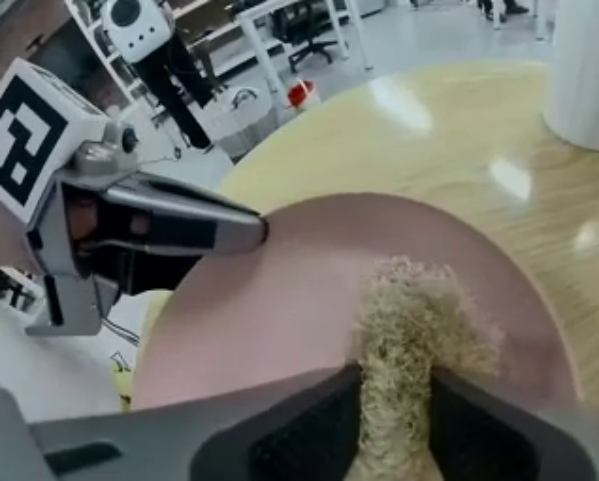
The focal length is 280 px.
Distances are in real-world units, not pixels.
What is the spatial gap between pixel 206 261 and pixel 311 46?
115.07 inches

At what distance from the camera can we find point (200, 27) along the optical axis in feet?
10.088

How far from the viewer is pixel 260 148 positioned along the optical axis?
1.157ft

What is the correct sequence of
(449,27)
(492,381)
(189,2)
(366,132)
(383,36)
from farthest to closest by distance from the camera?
(189,2), (383,36), (449,27), (366,132), (492,381)

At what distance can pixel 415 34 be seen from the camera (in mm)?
2267

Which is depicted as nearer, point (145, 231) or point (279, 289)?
point (145, 231)

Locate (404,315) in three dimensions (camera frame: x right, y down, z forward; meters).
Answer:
(0.041, 0.031, 0.107)

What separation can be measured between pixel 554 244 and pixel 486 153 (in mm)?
99

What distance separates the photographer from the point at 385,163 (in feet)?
0.777

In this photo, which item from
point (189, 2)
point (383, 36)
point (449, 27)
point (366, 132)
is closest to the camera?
point (366, 132)

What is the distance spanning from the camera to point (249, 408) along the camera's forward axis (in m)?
0.075

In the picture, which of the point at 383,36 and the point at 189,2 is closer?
the point at 383,36

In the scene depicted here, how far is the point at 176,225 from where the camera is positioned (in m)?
0.173

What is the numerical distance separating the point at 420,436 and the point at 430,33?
321.0 centimetres

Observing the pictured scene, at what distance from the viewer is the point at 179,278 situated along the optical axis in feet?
0.751

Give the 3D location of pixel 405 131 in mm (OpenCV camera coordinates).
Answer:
(98, -107, 250)

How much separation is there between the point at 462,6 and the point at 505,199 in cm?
400.1

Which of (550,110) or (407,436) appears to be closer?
(407,436)

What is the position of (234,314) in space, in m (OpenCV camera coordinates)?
(-0.048, 0.052, 0.210)

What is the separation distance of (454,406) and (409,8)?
4.379 meters

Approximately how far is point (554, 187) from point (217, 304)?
0.261 meters

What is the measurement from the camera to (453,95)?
0.829ft

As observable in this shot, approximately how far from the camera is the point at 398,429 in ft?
0.309
